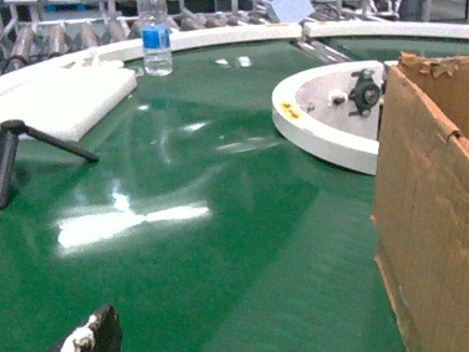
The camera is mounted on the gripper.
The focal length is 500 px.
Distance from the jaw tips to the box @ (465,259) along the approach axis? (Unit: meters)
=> 0.136 m.
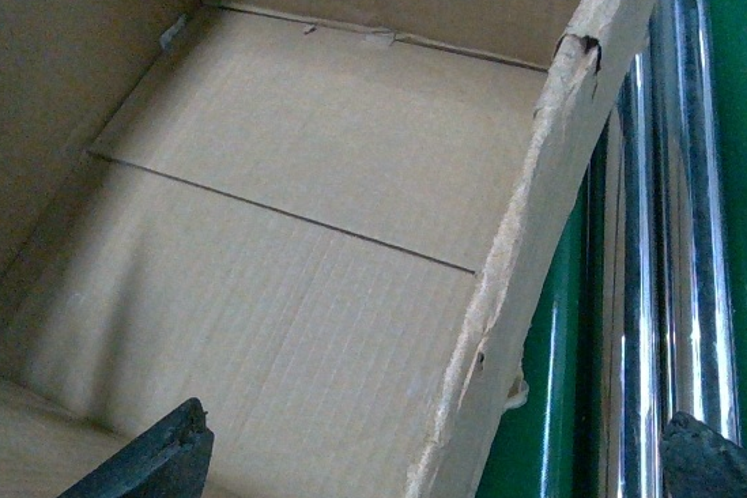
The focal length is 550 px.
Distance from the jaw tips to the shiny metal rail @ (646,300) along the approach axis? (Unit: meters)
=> 0.183 m.
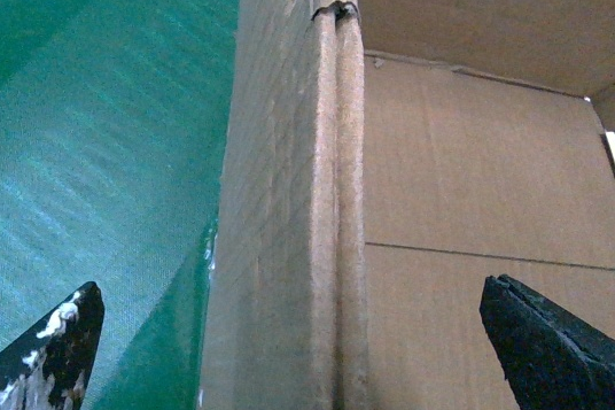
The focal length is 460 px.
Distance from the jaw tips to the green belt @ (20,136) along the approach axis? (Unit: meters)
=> 0.177 m.
